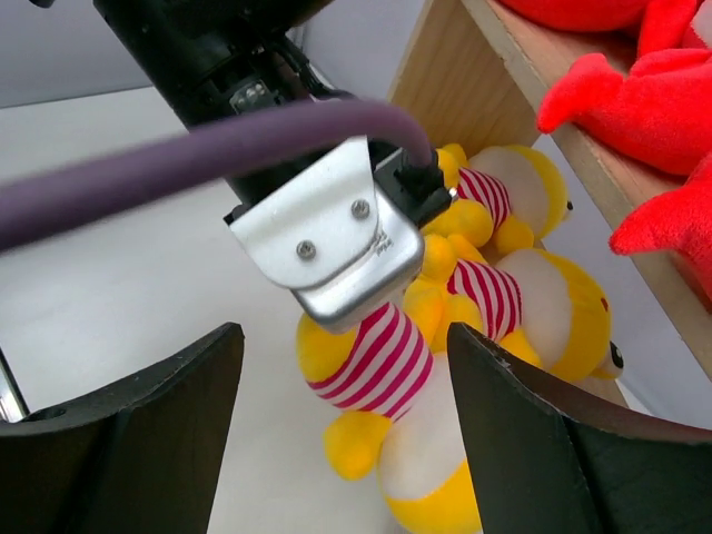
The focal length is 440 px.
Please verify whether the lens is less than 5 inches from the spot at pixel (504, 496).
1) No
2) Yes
2) Yes
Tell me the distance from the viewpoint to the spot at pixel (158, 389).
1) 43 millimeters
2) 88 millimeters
2) 88 millimeters
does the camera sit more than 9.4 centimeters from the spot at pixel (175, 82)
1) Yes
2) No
1) Yes
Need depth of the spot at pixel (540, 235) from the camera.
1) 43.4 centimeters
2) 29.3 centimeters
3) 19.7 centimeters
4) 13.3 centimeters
1) 43.4 centimeters
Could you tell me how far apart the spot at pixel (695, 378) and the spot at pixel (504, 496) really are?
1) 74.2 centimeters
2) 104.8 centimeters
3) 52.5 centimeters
1) 74.2 centimeters
